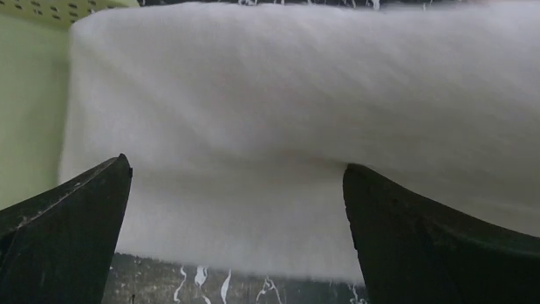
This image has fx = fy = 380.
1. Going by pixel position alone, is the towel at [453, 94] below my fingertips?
no
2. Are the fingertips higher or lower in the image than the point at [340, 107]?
lower
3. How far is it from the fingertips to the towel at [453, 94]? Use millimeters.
80
